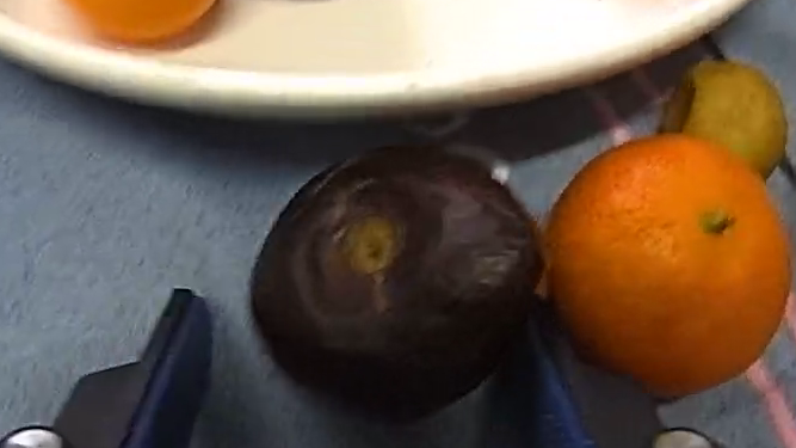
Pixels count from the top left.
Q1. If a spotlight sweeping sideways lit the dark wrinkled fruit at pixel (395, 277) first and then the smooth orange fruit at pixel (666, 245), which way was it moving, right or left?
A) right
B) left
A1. A

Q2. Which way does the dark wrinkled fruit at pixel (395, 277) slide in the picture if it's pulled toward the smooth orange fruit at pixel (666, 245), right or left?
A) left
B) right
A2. B

